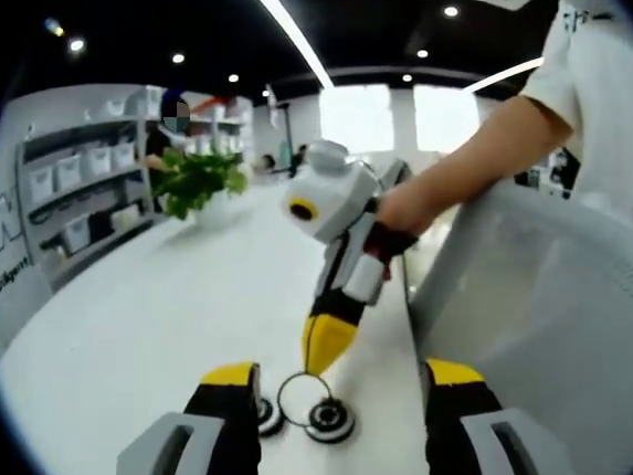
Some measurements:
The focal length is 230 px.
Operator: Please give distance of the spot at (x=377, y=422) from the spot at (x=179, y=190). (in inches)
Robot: 31.7 inches
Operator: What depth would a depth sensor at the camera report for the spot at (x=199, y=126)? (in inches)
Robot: 115.2 inches
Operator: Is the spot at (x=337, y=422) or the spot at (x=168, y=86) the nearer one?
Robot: The spot at (x=337, y=422)
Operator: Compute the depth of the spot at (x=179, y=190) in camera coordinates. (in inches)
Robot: 27.0 inches
